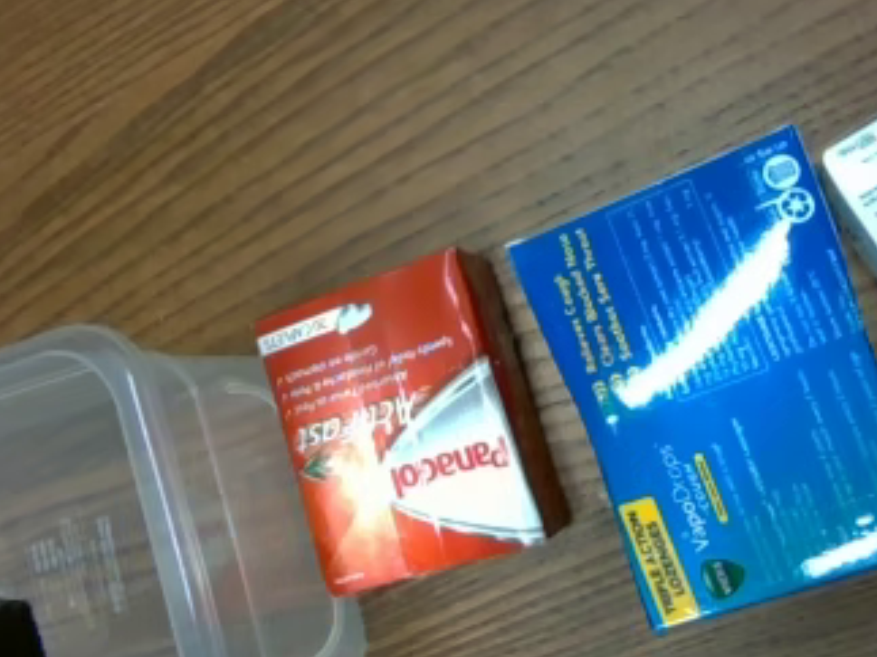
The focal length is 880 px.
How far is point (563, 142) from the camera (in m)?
0.27
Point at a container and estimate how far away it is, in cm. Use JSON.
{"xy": [61, 479], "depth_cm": 33.0}
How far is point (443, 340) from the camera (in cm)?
25.1
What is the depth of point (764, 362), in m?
0.22
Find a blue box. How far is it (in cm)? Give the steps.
Location: (777, 495)
Edges: (644, 191), (812, 582)
Size in pixels = √((812 - 644)² + (582 - 191)²) = 426 px
Actual size ≈ 10.9 cm
Distance from the camera = focal length × actual size / size in pixels = 880 × 10.9 / 426 = 22.5 cm
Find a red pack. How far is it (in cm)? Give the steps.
Location: (430, 481)
Edges: (365, 281), (453, 567)
Size in pixels = √((453 - 365)² + (567 - 281)²) = 299 px
Actual size ≈ 8.6 cm
Distance from the camera = focal length × actual size / size in pixels = 880 × 8.6 / 299 = 25.3 cm
